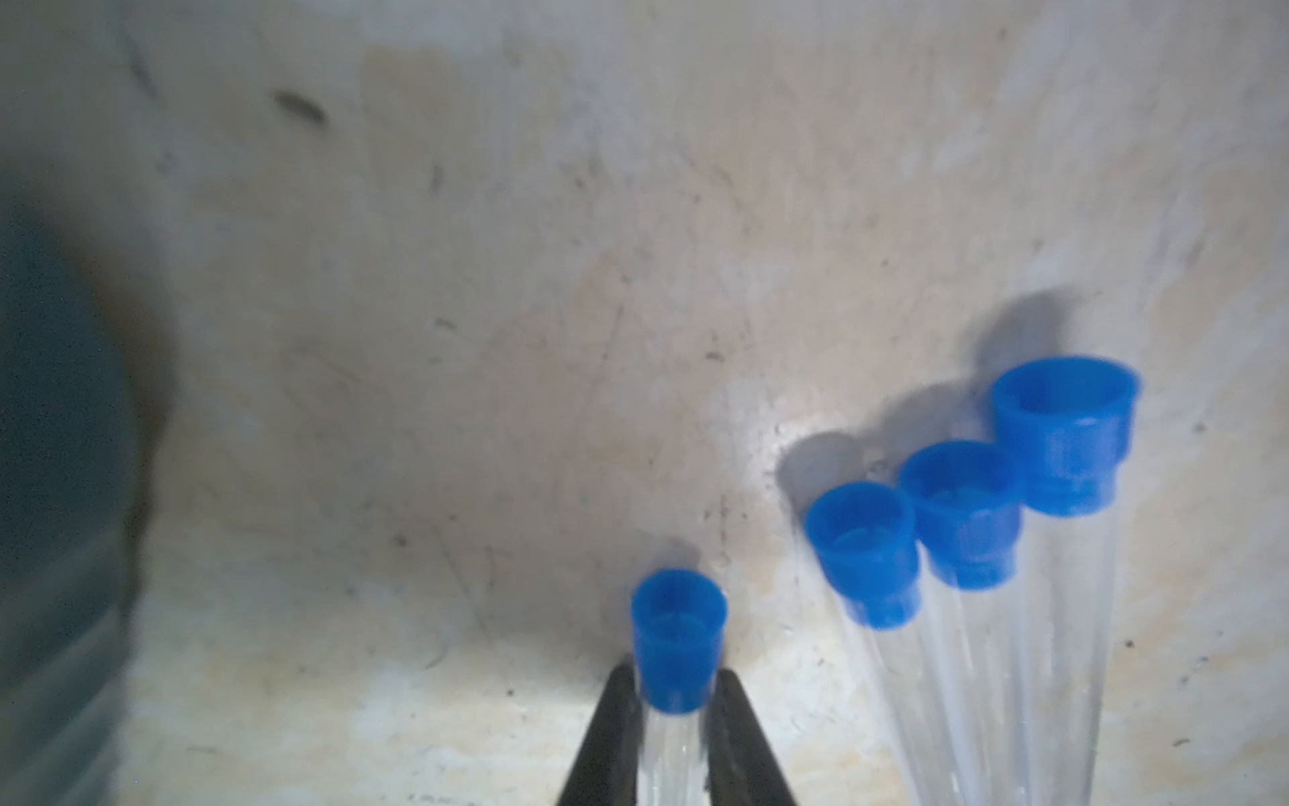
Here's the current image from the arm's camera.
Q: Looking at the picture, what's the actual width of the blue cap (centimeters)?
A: ~1.5 cm
